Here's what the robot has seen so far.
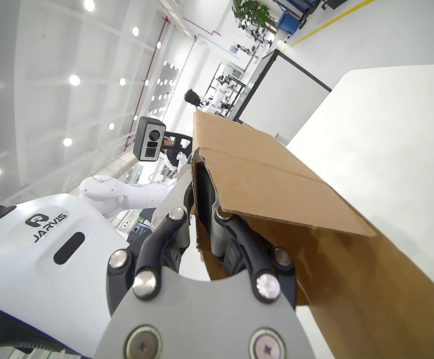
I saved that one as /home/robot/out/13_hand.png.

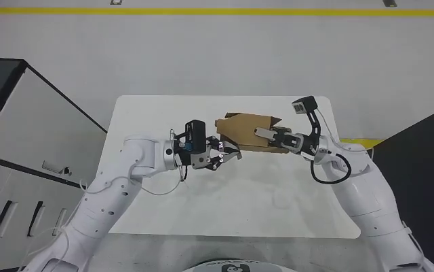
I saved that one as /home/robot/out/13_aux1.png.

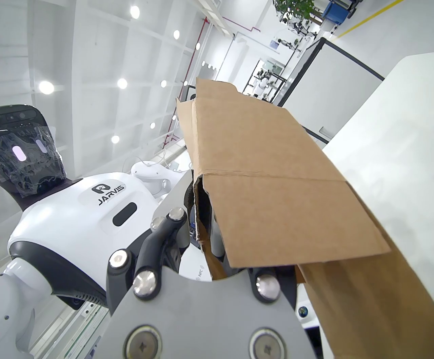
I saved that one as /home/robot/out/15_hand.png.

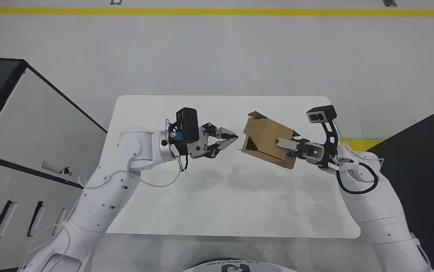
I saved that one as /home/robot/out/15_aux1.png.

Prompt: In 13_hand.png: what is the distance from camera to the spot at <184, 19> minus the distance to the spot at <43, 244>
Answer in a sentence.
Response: Taking the spot at <43, 244> as the reference, the spot at <184, 19> is farther away by 531.3 centimetres.

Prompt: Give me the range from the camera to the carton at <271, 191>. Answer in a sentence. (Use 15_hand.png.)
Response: Relative to the camera, the carton at <271, 191> sits at a depth of 8.3 centimetres.

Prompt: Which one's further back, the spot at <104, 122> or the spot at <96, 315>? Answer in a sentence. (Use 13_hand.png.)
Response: Seen from the camera, of the spot at <104, 122> and the spot at <96, 315> the further one is the spot at <104, 122>.

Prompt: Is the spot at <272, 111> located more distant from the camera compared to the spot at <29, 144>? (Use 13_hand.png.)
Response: No.

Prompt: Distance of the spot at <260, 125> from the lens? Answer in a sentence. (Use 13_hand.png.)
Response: The spot at <260, 125> lies at roughly 90.3 centimetres from the camera.

